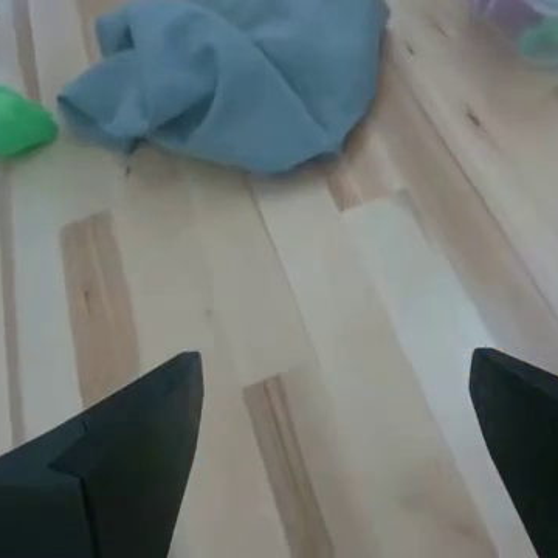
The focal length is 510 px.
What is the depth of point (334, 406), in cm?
25.6
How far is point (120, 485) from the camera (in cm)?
6.7
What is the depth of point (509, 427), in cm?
9.1
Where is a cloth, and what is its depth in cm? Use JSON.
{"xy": [234, 79], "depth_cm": 29.4}
